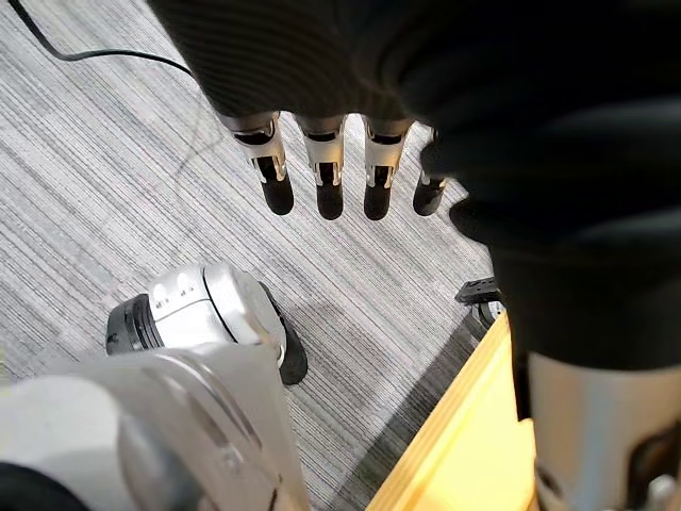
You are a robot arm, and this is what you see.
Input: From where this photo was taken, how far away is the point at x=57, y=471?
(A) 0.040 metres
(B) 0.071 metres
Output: B
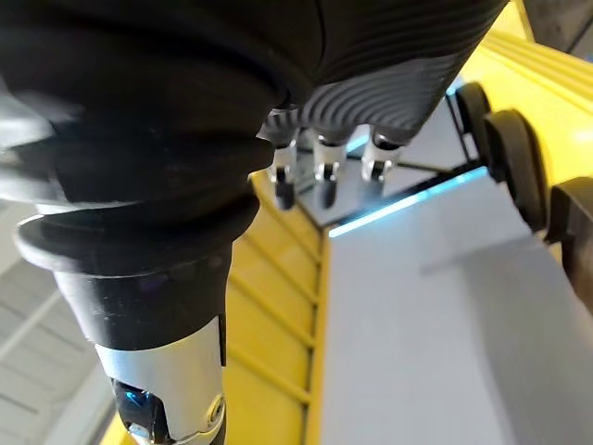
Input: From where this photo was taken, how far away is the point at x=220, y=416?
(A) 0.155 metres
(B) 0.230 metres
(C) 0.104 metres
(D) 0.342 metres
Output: C
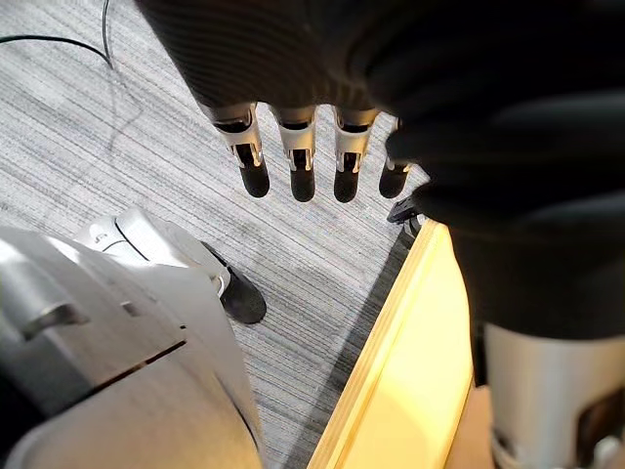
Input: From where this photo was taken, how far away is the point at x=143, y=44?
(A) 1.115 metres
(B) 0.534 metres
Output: B
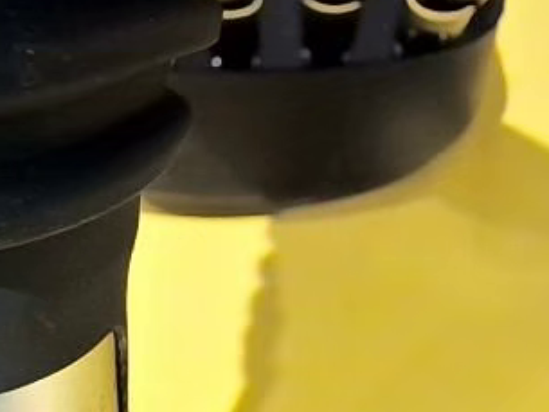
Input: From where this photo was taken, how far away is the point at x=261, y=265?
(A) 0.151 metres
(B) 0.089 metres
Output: A
